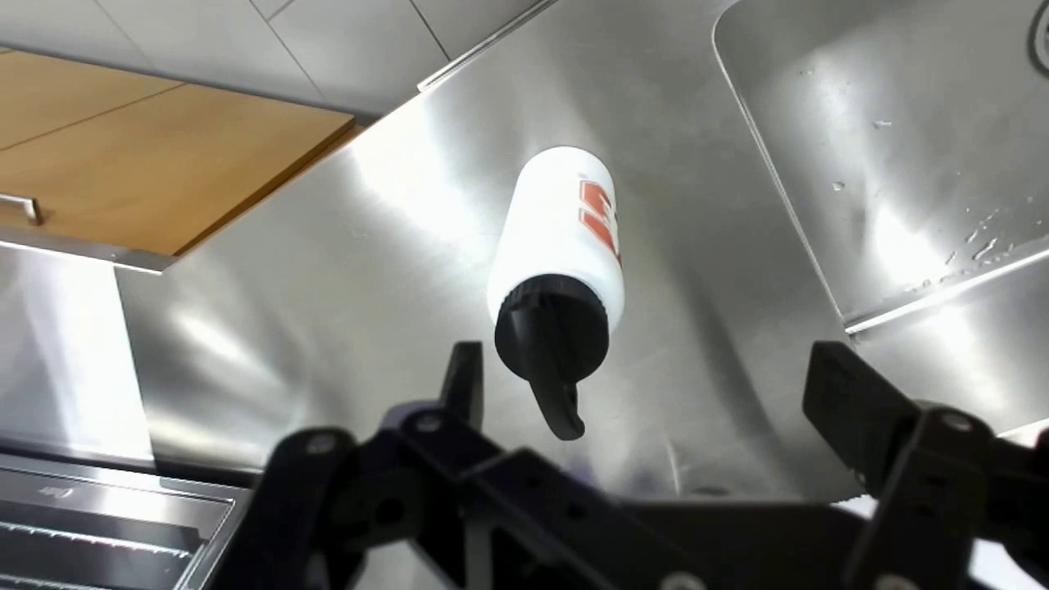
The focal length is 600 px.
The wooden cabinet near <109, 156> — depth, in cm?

93.9 cm

